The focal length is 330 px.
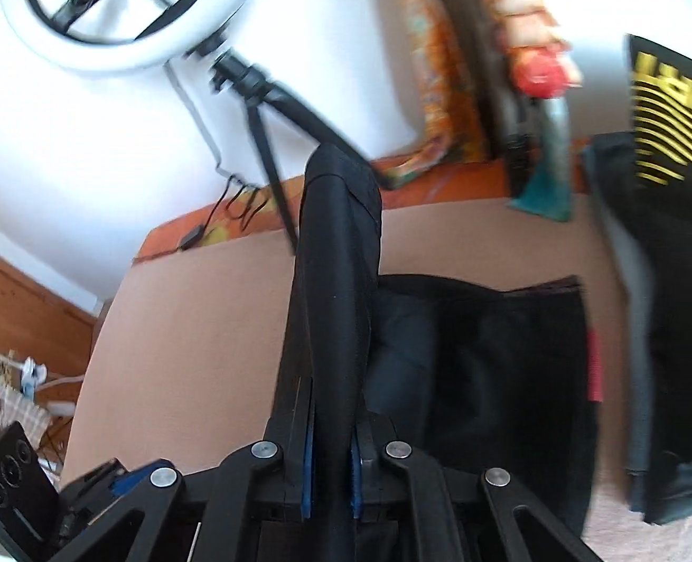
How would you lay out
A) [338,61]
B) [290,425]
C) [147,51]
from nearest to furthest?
[290,425], [147,51], [338,61]

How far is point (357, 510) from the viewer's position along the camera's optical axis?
6.0 centimetres

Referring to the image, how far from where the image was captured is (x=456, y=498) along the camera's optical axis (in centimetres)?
5.9

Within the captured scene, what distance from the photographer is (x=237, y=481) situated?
59mm

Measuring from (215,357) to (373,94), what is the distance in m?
0.301

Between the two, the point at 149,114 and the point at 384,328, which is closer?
the point at 384,328

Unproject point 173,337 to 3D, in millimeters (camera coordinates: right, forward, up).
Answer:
(-201, 338, -65)

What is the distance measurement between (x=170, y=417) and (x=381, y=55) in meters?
0.403

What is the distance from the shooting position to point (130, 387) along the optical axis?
0.332 m

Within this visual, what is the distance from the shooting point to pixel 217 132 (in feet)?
1.218

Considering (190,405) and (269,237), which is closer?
(190,405)

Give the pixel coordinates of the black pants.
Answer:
(337, 273)

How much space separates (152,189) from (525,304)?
23.48 inches

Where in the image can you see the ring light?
(131, 3)

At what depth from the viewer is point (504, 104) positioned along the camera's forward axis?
0.182 metres

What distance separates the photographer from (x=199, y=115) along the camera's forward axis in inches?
13.71

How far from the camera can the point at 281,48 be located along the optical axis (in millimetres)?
255

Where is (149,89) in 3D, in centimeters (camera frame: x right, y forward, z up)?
(-24.7, 31.0, 25.6)

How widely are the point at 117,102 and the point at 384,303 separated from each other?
45.9 cm
